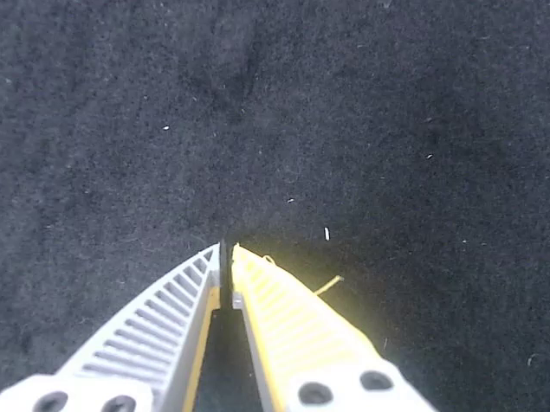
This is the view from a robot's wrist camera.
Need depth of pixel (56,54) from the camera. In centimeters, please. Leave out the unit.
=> 12.4
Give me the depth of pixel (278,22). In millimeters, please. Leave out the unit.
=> 133
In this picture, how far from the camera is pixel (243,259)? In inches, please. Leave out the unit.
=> 4.6
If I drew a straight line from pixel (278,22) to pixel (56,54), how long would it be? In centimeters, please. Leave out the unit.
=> 7.3
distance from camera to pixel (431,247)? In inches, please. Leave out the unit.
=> 5.4
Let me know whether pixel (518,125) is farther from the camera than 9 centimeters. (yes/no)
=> Yes.
